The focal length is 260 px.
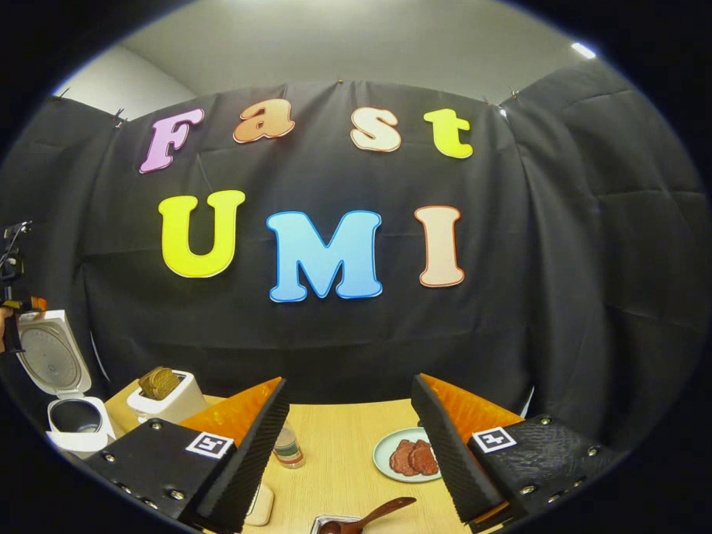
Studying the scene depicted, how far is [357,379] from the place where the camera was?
0.791 m

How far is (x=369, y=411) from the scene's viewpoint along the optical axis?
2.001 feet

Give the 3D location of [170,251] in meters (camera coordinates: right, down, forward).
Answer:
(-0.649, -0.068, 0.698)

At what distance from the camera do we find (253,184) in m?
0.770

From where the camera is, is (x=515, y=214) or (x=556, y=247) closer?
(x=556, y=247)

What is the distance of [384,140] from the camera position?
0.857 meters

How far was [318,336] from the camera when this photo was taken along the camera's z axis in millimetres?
785

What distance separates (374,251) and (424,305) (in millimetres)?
270

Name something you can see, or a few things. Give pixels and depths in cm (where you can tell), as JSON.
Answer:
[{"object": "small metal container", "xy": [314, 533]}, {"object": "white toaster", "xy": [177, 407], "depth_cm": 39.8}, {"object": "small bottle", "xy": [289, 445], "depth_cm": 35.2}, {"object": "wooden table", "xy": [345, 473]}, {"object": "wooden spoon", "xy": [351, 531]}, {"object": "rice cooker", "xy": [73, 422]}]

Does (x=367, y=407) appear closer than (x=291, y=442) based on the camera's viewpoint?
No

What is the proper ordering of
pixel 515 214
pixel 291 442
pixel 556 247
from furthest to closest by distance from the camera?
pixel 515 214, pixel 556 247, pixel 291 442

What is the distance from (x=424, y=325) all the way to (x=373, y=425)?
418 millimetres

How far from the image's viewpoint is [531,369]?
2.550ft

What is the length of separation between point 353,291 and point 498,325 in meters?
0.593

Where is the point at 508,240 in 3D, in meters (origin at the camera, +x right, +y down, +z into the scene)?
(0.622, -0.125, 0.874)

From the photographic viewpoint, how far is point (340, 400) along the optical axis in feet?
2.574

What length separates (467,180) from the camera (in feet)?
2.888

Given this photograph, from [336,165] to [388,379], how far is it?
2.893 ft
